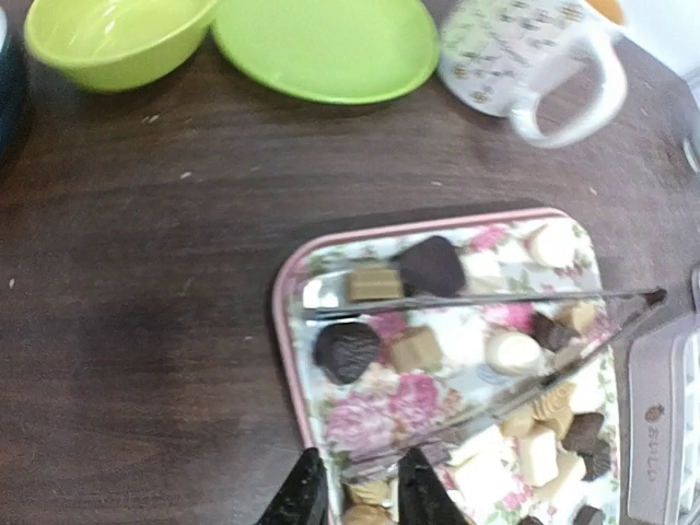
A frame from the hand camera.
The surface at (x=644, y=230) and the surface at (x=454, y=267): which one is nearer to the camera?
surface at (x=454, y=267)

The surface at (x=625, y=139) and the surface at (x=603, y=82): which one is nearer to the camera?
surface at (x=603, y=82)

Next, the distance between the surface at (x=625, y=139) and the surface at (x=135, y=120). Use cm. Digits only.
44.1

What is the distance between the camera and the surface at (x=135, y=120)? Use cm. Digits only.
16.9

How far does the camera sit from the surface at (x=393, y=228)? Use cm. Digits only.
18.8

